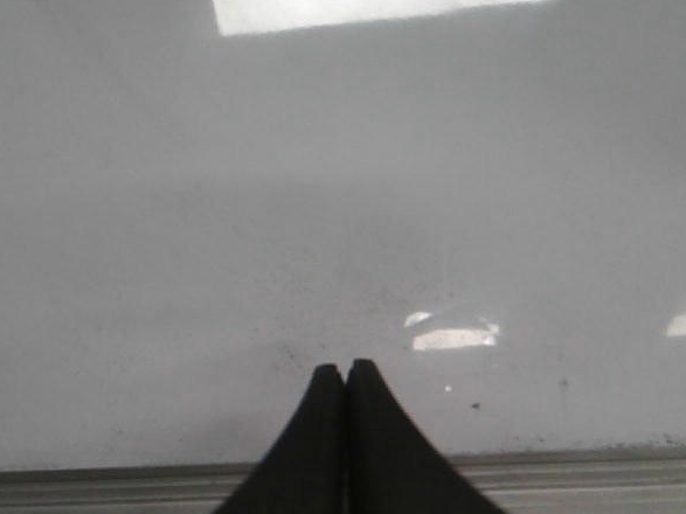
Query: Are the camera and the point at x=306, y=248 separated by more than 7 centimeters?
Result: Yes.
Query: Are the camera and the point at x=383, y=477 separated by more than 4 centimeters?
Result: Yes.
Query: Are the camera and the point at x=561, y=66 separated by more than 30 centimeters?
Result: No.
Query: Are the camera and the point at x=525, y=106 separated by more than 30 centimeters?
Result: No.
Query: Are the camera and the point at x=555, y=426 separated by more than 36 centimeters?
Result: No.
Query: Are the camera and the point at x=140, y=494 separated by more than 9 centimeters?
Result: Yes.
